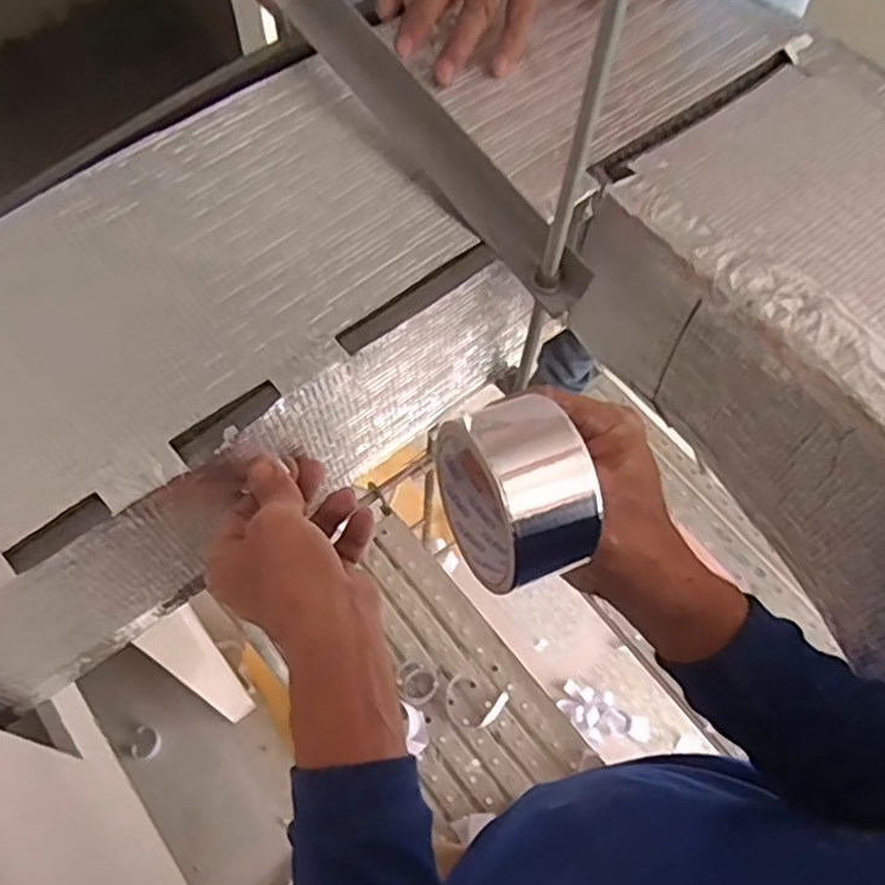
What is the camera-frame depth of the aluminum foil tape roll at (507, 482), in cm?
36.8
